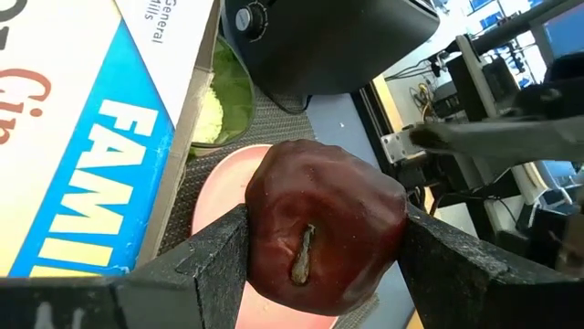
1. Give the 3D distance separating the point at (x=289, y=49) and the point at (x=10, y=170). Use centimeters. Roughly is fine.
About 28 cm.
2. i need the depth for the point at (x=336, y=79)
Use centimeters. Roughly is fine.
About 39 cm.
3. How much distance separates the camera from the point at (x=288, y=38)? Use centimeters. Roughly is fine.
About 31 cm.
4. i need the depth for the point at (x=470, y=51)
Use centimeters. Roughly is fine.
About 75 cm.
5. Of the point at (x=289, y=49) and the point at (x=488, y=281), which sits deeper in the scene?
The point at (x=289, y=49).
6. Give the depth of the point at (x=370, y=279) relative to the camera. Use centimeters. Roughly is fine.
About 9 cm.
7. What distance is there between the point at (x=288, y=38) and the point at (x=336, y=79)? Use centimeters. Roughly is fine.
About 11 cm.
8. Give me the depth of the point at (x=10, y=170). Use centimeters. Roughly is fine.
About 7 cm.
